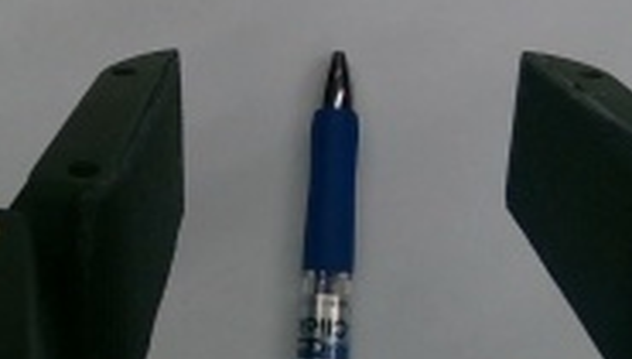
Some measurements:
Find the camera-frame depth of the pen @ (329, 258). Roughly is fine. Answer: 17 cm
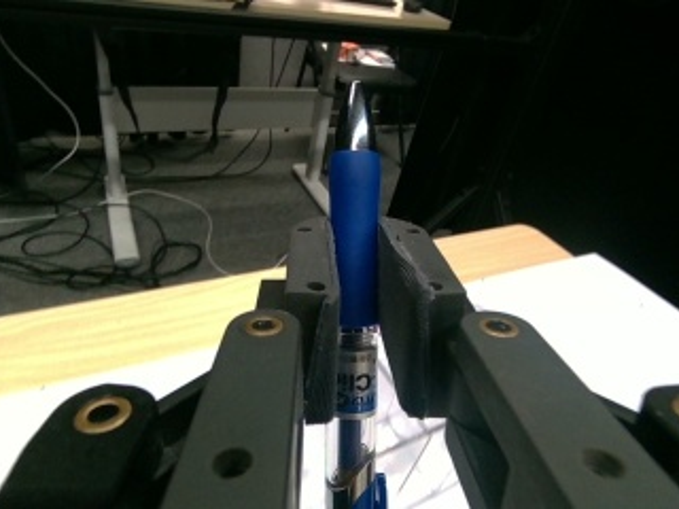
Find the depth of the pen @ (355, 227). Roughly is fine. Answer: 10 cm
